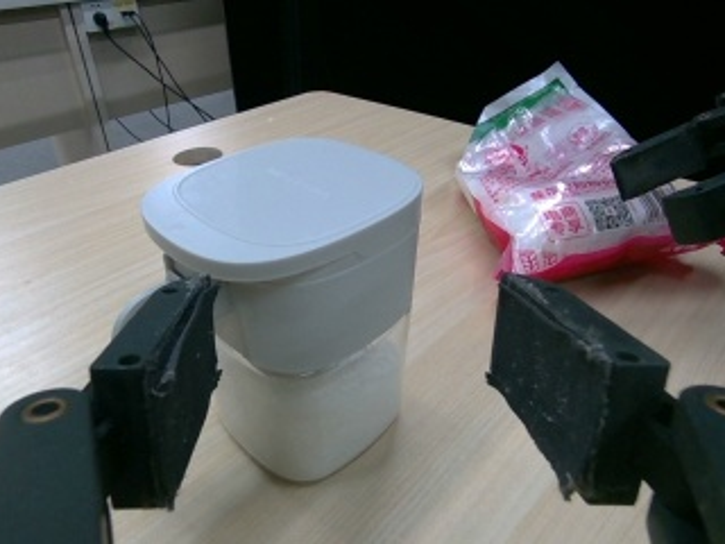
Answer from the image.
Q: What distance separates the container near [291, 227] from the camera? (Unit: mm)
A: around 142 mm
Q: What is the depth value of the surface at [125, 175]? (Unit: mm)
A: around 440 mm
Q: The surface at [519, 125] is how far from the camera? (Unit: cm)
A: around 40.5 cm
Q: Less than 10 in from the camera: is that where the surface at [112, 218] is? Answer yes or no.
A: no
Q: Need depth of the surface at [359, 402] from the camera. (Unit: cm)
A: around 18.4 cm
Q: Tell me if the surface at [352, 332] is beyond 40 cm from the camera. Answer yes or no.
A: no
